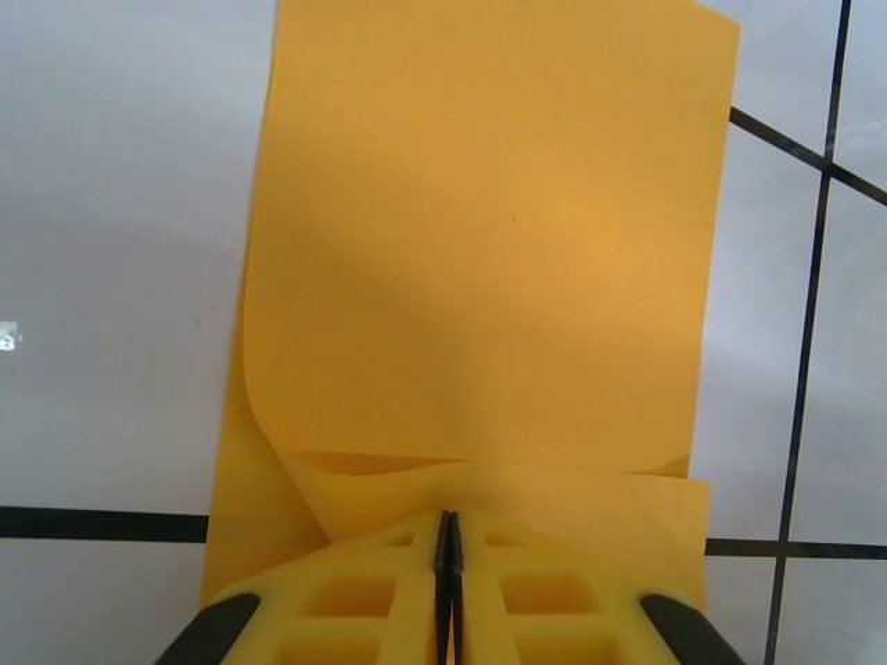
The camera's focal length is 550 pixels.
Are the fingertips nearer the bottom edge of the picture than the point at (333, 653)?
No.

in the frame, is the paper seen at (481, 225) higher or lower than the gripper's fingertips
The paper seen at (481, 225) is higher in the frame.

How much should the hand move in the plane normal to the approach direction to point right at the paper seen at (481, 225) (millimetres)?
Shift it 6mm to the right and 46mm up.

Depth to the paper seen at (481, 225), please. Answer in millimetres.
99mm, roughly.

